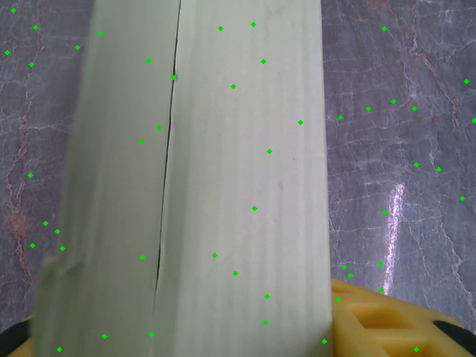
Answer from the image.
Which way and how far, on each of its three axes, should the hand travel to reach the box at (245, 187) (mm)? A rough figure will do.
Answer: Right 2 millimetres; up 40 millimetres; back 8 millimetres
